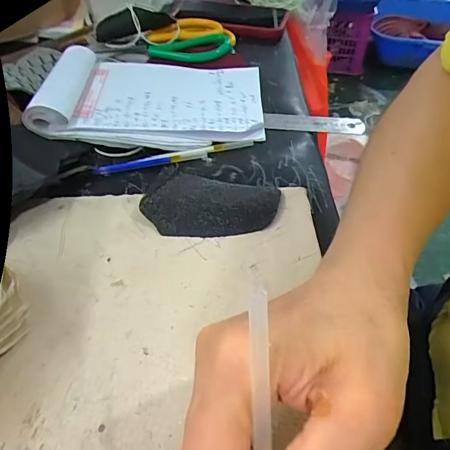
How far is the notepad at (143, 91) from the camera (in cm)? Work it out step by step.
Edge pixels: (24, 109), (266, 138)
Physical size ≈ 25.8 cm
Size in the image = √((266 − 24)² + (138 − 109)²) = 244 px
Focal length ≈ 410 px
Distance = focal length × physical size ÷ size in the image = 410 × 25.8 ÷ 244 = 43.4 cm
